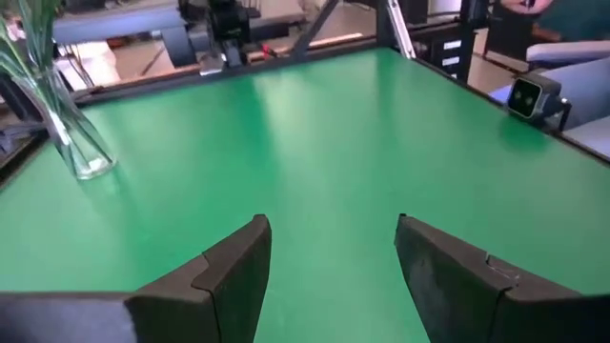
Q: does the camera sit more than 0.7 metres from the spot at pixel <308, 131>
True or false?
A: False
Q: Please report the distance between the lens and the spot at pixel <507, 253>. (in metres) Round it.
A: Estimated at 0.24 metres.
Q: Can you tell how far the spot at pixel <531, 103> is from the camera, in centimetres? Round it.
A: Close to 38 centimetres.
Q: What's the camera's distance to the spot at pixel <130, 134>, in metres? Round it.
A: It's 0.50 metres away.
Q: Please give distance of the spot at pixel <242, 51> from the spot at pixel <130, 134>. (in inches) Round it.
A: They're about 13 inches apart.
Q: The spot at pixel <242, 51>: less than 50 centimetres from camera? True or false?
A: False
